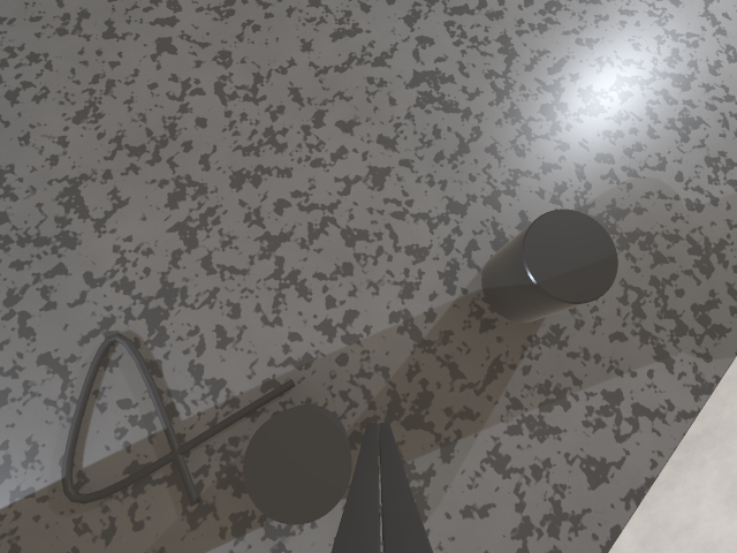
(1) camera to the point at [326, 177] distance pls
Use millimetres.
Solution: 287mm
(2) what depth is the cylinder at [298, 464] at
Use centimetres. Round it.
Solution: 19cm
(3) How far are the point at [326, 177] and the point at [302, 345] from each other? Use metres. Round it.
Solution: 0.11m
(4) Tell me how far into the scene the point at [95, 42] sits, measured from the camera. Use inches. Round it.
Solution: 12in
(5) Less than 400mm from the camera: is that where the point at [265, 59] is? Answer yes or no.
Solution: Yes
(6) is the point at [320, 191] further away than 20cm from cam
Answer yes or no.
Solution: Yes
